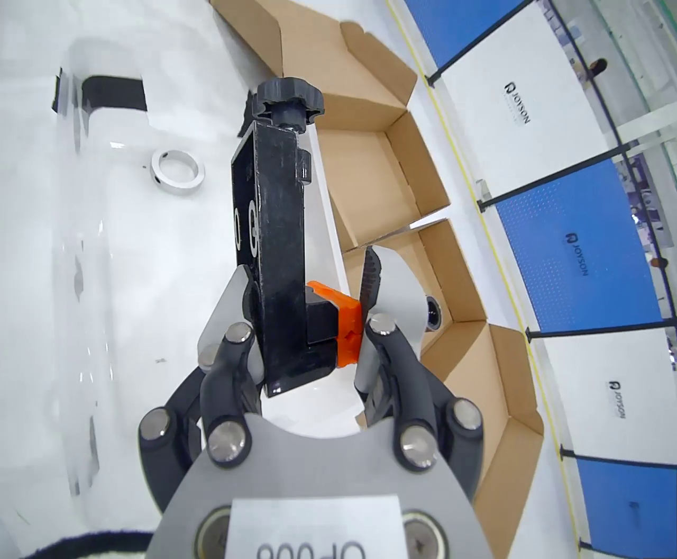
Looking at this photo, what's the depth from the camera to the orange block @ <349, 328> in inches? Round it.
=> 5 inches.
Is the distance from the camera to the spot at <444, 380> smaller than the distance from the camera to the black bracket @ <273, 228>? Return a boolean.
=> False
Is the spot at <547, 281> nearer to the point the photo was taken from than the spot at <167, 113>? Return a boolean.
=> False
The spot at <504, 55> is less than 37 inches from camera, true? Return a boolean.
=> False
